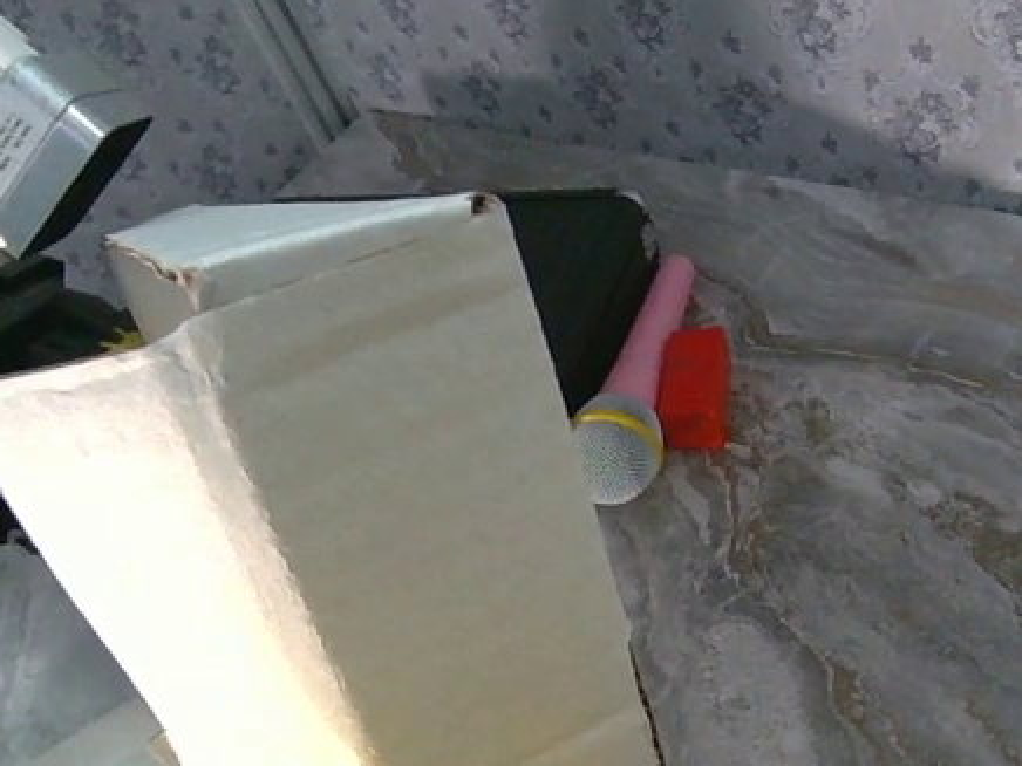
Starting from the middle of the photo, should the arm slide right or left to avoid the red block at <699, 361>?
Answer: left
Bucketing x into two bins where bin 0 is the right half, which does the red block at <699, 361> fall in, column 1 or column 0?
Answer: column 0
